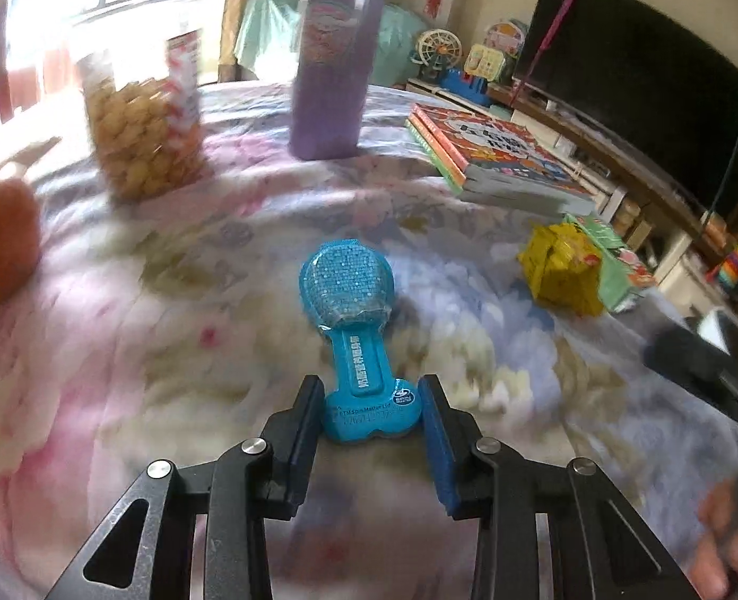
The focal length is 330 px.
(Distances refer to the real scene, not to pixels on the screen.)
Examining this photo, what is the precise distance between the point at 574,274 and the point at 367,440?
0.116 meters

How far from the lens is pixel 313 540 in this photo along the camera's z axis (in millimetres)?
70

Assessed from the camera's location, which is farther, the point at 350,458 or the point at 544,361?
the point at 544,361

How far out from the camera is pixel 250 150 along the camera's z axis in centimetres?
19.3

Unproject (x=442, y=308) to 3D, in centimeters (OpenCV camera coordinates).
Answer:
(3.0, 0.3, 13.2)

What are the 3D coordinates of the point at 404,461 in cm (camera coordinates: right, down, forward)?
(1.1, 4.8, 8.9)

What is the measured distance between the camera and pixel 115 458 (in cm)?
6.8

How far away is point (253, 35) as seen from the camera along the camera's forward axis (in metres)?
1.237

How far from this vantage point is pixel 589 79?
869mm

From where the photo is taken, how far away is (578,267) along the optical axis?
5.08 inches

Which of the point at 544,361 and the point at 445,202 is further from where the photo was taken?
the point at 445,202

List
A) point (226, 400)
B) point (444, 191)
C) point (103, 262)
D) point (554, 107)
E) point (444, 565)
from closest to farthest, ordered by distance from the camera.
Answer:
point (444, 565) → point (226, 400) → point (103, 262) → point (444, 191) → point (554, 107)

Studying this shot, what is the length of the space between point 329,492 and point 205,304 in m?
0.079

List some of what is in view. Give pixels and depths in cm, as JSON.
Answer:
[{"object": "blue blister pack", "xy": [354, 334], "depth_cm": 10.5}, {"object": "purple flask", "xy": [338, 53], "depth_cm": 16.8}]

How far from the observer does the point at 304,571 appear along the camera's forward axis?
63 millimetres

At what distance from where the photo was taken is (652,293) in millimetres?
181

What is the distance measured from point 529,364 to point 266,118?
0.864ft

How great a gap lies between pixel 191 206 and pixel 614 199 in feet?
4.316
